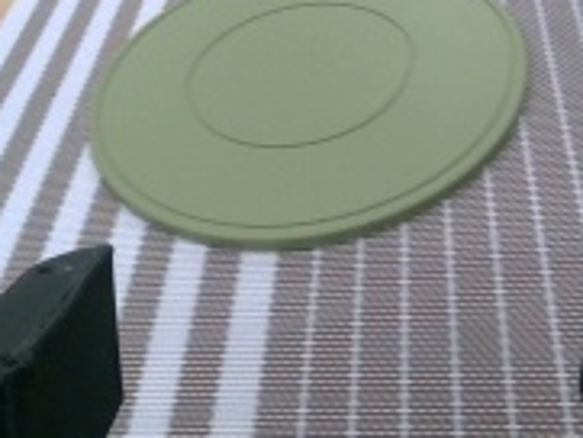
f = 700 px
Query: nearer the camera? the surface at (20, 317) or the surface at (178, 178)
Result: surface at (20, 317)
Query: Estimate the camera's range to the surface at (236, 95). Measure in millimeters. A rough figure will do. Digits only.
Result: 259
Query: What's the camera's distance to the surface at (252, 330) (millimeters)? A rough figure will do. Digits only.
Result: 196
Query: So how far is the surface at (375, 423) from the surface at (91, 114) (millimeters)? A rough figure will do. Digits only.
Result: 161
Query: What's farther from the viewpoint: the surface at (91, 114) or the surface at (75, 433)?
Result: surface at (91, 114)
